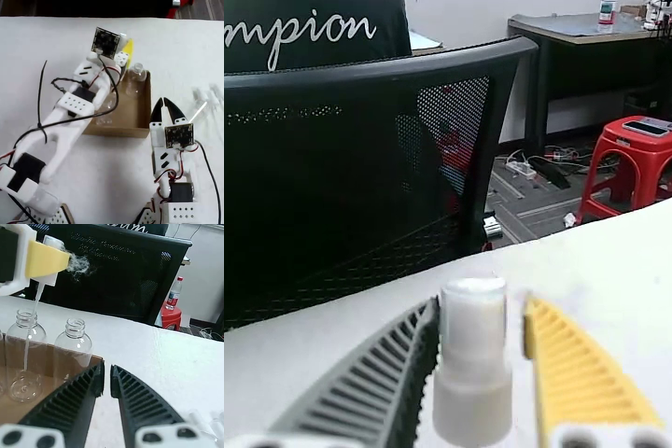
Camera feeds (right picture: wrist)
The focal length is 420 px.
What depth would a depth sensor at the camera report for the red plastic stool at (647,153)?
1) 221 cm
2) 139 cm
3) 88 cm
2
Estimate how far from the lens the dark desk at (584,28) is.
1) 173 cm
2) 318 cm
1
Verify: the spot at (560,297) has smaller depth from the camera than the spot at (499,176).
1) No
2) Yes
2
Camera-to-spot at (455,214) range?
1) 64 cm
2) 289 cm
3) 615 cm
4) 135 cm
1
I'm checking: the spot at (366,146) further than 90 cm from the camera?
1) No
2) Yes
1
